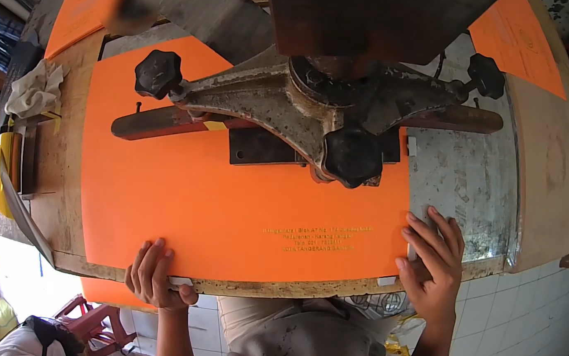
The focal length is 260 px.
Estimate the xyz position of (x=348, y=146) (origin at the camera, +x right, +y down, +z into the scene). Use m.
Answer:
(0.033, -0.017, 0.130)

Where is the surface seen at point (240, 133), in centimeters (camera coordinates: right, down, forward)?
(-5.0, -5.1, 28.5)

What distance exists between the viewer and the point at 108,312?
96.9 centimetres

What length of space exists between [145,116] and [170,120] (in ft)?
0.114

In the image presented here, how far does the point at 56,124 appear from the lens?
1.099 ft

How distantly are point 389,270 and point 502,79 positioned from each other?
10.79 inches

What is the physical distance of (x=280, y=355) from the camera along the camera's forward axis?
0.296 meters

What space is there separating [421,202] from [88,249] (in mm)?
531

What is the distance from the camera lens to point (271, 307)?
0.530 metres

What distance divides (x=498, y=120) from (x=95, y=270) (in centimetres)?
65.0

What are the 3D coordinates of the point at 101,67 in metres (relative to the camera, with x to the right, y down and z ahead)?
(-0.323, -0.205, 0.335)

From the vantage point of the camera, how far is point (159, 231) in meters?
0.320

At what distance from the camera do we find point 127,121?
0.249 metres

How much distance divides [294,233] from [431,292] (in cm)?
20.3

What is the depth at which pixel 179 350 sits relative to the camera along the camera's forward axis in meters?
0.346

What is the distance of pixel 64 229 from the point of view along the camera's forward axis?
1.076 feet

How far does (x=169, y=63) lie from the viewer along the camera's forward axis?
138 millimetres

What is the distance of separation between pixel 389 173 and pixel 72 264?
0.554 metres
